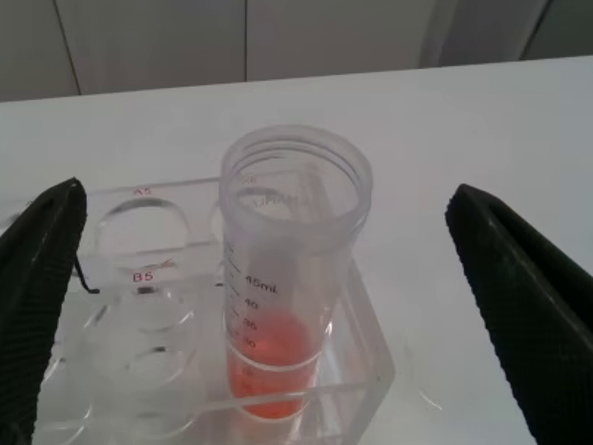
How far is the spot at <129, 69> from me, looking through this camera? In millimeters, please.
The depth is 1032 millimeters.

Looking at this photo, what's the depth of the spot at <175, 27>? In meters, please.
Its depth is about 0.993 meters.

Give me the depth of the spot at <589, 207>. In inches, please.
Estimated at 10.7 inches.

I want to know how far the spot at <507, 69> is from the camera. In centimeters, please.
Depth: 36.0 centimeters.

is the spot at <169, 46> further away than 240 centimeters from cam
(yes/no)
no

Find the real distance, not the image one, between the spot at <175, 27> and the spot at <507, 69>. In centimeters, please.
Close to 81.7 centimeters.

